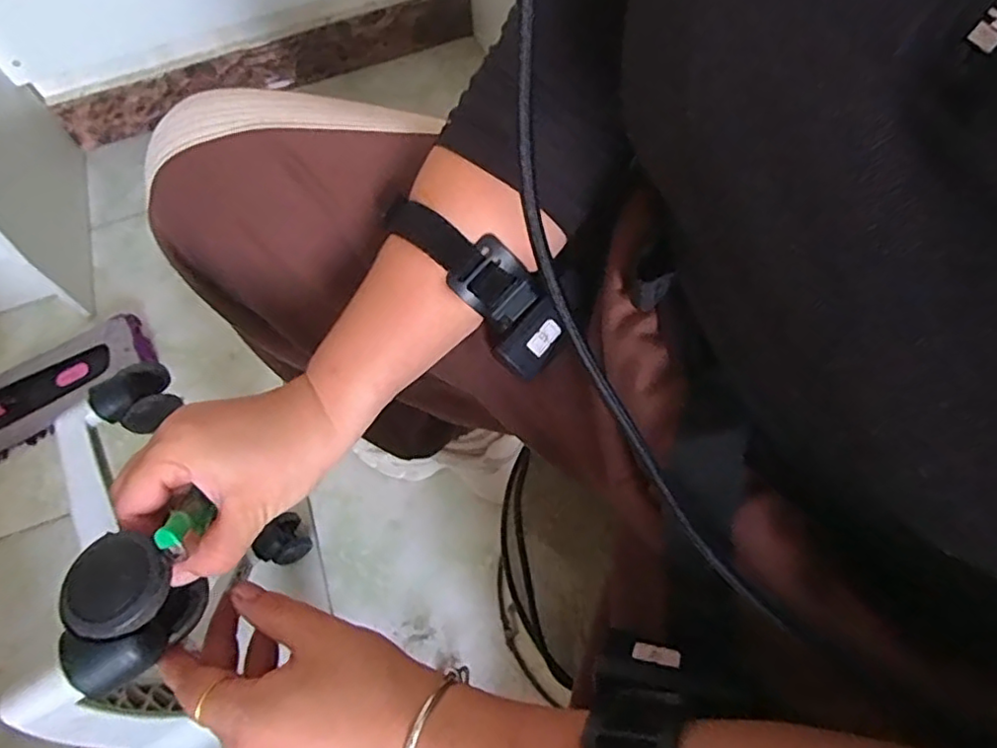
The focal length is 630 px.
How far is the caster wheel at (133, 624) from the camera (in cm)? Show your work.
Endpoints: (164, 553), (67, 681)
Actual size ≈ 7.5 cm
Apparent size = sqrt((164 - 67)^2 + (681 - 553)^2) = 161 px
Distance from the camera = focal length * actual size / apparent size = 630 * 7.5 / 161 = 29.3 cm
